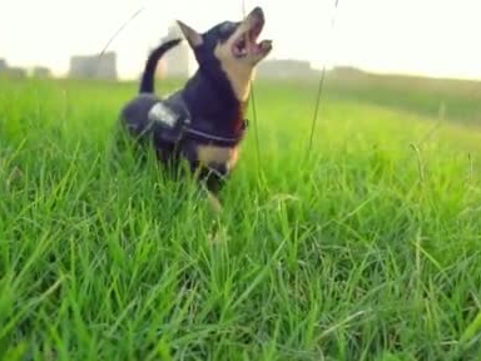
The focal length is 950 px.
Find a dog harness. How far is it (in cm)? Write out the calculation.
Location: (183, 128)
Edges: (149, 114), (238, 142)
Span in the image = sqrt((238 - 149)^2 + (142 - 114)^2) = 93 px
Actual span: about 14.8 cm
Distance from the camera = focal length * actual span / span in the image = 950 * 14.8 / 93 = 151.2 cm
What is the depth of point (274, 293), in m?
1.26
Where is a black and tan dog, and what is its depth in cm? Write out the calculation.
Location: (201, 100)
Edges: (168, 163), (256, 8)
Span in the image = sqrt((256 - 168)^2 + (163 - 8)^2) = 178 px
Actual span: about 28.4 cm
Distance from the camera = focal length * actual span / span in the image = 950 * 28.4 / 178 = 151.6 cm
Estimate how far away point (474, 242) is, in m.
1.39
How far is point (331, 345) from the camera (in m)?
1.19
